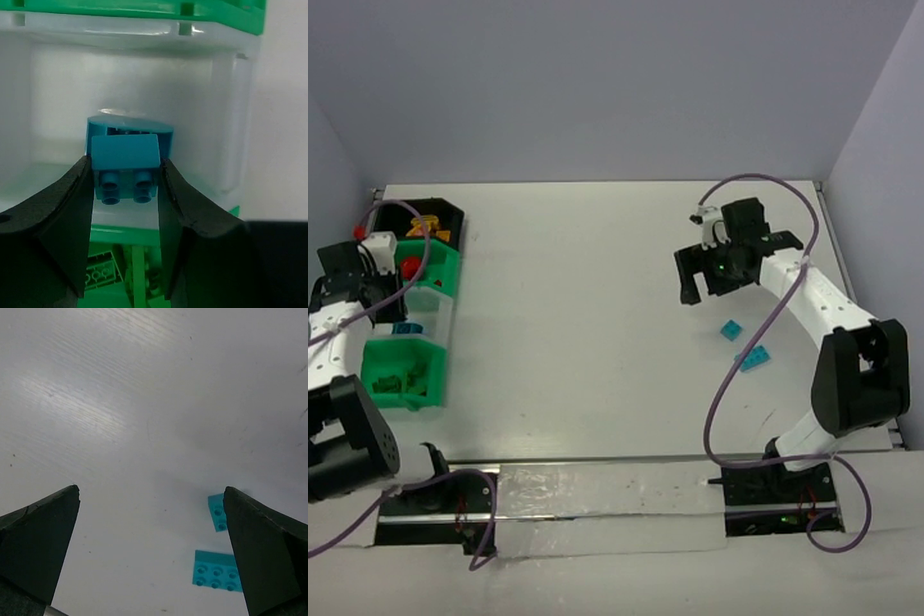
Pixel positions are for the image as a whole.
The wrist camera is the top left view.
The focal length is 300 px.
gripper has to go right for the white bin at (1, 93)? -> no
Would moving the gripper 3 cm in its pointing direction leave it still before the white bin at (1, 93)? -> yes
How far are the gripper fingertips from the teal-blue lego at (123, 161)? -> 1.1 cm
